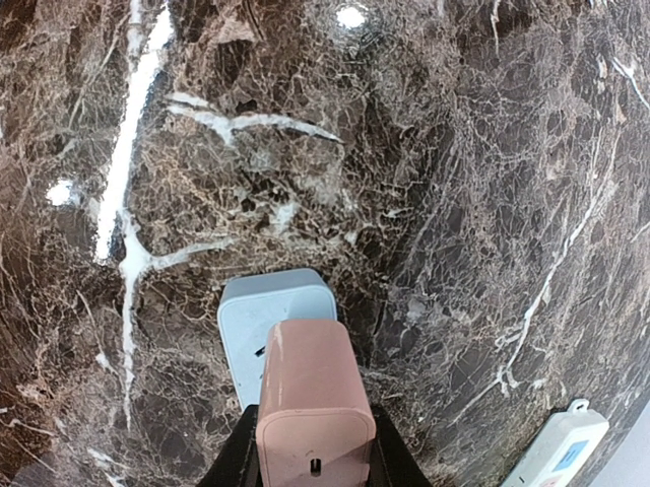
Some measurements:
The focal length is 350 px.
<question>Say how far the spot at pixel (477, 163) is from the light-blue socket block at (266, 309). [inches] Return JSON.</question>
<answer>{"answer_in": 4.6}</answer>
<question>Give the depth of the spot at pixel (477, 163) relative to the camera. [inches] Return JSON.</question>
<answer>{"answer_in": 6.0}</answer>
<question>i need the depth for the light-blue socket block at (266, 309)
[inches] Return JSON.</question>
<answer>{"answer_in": 4.8}</answer>
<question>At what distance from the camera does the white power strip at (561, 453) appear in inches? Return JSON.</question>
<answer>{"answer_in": 7.8}</answer>
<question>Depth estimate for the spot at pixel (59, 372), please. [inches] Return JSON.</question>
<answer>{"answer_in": 5.5}</answer>
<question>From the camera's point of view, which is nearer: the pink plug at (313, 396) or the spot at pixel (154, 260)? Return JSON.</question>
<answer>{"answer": "pink plug at (313, 396)"}</answer>
